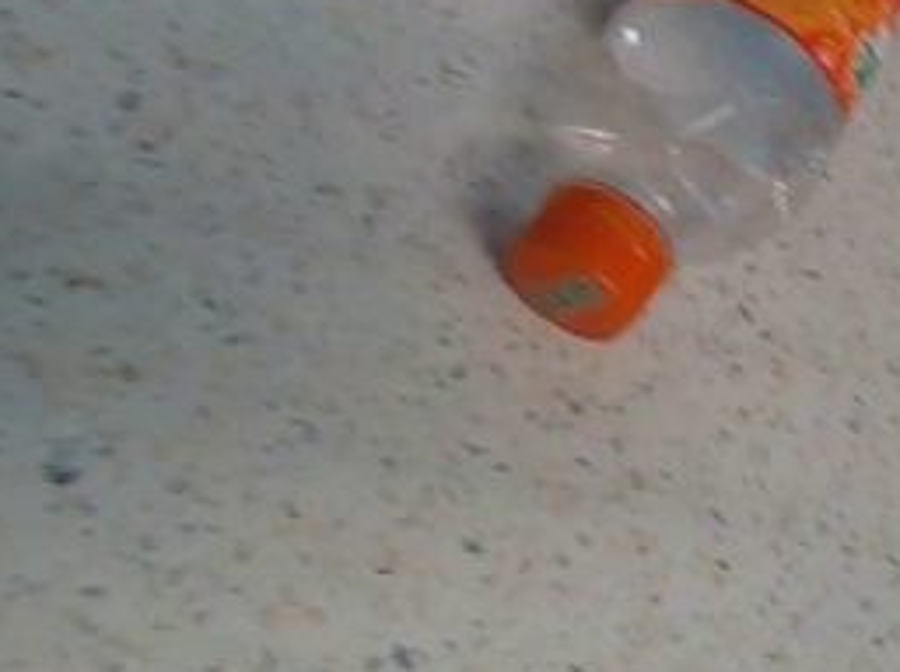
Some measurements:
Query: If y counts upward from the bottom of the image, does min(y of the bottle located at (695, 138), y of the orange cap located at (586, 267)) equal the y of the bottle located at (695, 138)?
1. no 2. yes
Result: 1. no
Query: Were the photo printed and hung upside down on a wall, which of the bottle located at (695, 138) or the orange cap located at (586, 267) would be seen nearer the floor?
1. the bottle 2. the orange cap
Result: 1. the bottle
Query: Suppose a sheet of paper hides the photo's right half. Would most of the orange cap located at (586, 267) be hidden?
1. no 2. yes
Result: 2. yes
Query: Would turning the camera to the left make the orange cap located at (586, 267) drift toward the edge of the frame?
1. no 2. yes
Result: 2. yes
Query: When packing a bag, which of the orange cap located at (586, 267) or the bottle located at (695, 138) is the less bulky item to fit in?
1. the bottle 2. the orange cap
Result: 2. the orange cap
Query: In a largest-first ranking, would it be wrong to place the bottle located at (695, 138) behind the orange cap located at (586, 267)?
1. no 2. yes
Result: 2. yes
